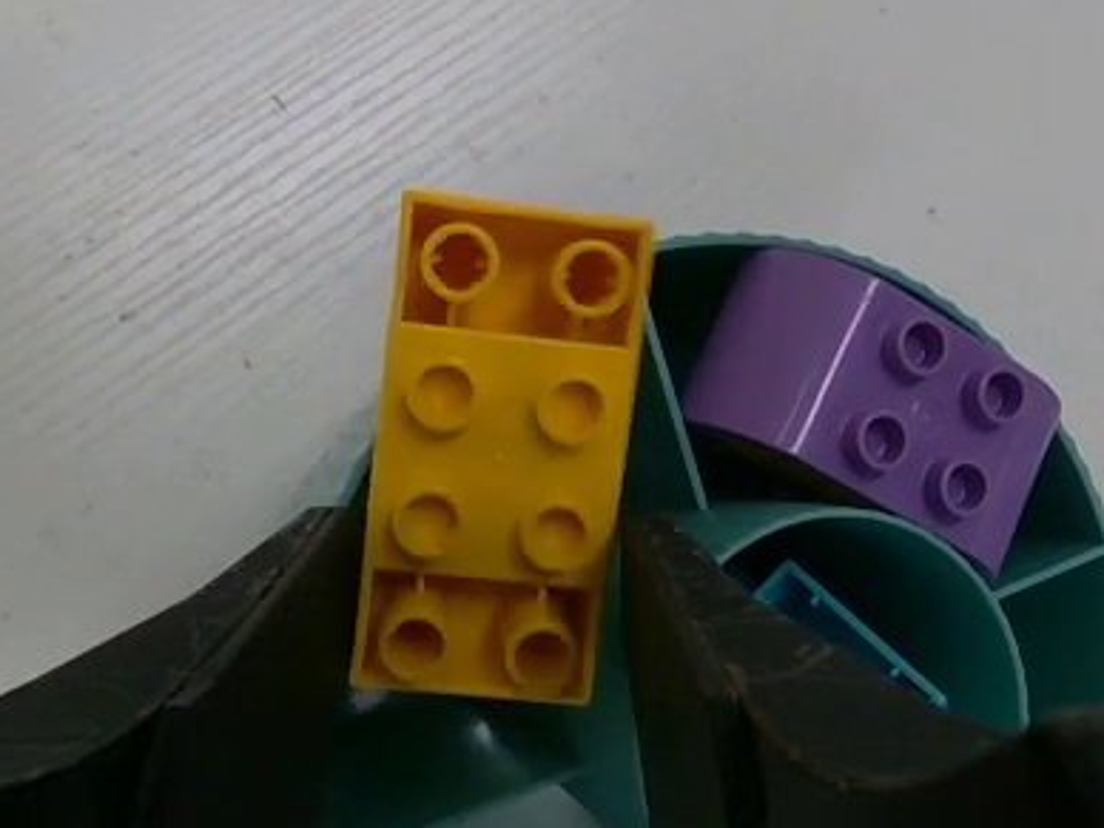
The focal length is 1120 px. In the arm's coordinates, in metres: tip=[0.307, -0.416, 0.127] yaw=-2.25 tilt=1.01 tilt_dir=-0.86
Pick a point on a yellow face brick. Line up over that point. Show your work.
Yellow face brick: at (510, 359)
Going straight down, the gripper lands at: (479, 532)
Error right in the picture ~ 0.000 m
Error up in the picture ~ 0.021 m
Picture right, in the arm's axes = (cos(yaw), sin(yaw)) = (cos(-2.25), sin(-2.25)) = (-0.628, -0.778)
Picture up, in the arm's axes = (-sin(yaw), cos(yaw)) = (0.778, -0.628)
Move = error right * picture right + error up * picture up = 0.000 * (-0.628, -0.778) + 0.021 * (0.778, -0.628) = (0.016, -0.013) m
Goal = tip + move = (0.307, -0.416) + (0.016, -0.013) = (0.323, -0.429) m
Distance to move = sqrt(0.016**2 + (-0.013)**2) = 0.021 m
Lined up already (within 0.02 m)? 0.021 >= 0.02, so no
